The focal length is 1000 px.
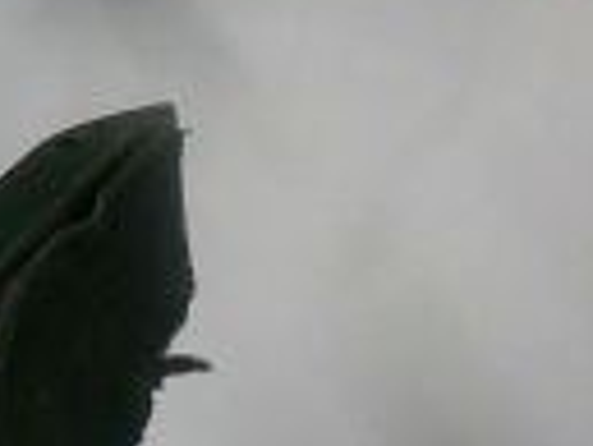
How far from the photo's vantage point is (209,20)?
267mm

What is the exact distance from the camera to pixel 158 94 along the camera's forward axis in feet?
0.832

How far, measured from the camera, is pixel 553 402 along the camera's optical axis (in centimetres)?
18.4

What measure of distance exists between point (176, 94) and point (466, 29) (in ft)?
0.241

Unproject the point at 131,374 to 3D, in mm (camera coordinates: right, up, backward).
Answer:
(-13, -12, -87)

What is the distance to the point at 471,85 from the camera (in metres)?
0.235

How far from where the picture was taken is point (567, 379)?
0.186m

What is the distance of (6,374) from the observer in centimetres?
7.0

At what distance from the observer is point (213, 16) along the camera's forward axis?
10.55 inches

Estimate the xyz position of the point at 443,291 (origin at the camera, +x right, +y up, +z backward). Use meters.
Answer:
(0.030, -0.014, -0.203)

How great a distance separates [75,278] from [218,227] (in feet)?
0.482

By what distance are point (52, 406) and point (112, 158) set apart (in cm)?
2.1

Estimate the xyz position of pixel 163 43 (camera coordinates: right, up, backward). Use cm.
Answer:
(-3.3, 4.7, -26.5)

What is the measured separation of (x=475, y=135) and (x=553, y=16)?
44mm

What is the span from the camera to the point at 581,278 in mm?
198

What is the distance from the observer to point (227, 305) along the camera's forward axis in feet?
0.698

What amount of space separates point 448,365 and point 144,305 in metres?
0.114

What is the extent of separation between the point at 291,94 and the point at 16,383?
17.9cm
